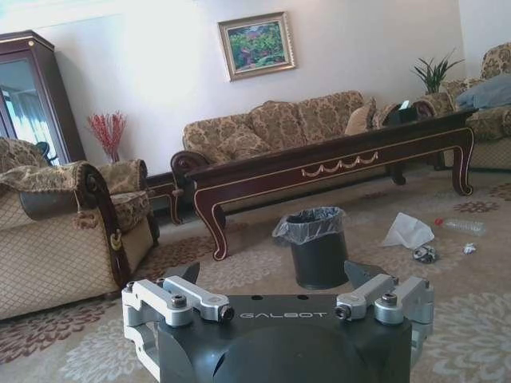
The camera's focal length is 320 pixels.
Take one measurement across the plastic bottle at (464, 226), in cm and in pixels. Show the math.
Real size ≈ 23.3 cm
Edge pixels: (434, 222), (485, 229)
Size in the image = √((485 - 434)² + (229 - 222)²) = 51 px
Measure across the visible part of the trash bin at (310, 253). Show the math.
Real size ≈ 33.1 cm
Edge pixels: (306, 210), (314, 288)
Size in the image = √((314 - 306)² + (288 - 210)²) = 78 px
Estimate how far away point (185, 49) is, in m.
3.541
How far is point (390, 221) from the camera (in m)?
1.760
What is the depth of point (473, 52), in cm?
382.4
